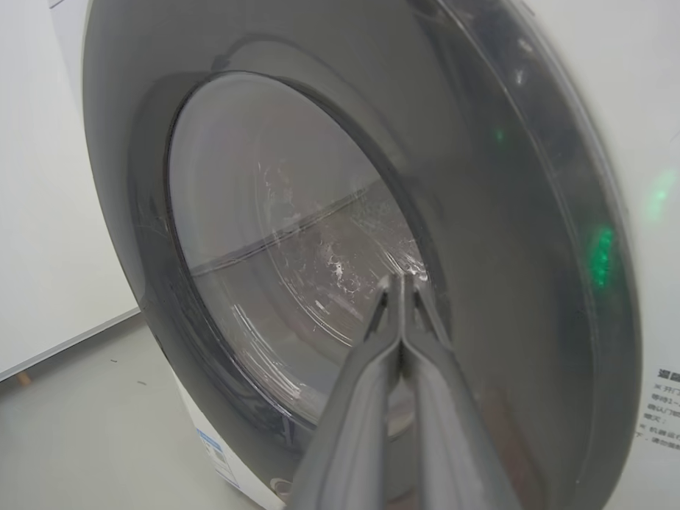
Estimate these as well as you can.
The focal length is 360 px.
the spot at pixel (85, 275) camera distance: 972 millimeters
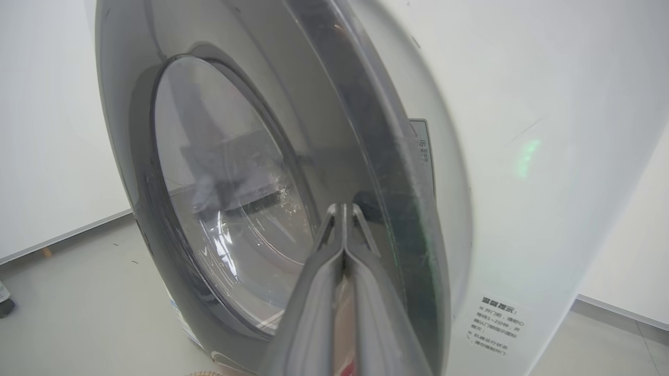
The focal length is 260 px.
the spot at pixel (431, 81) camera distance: 145 millimeters
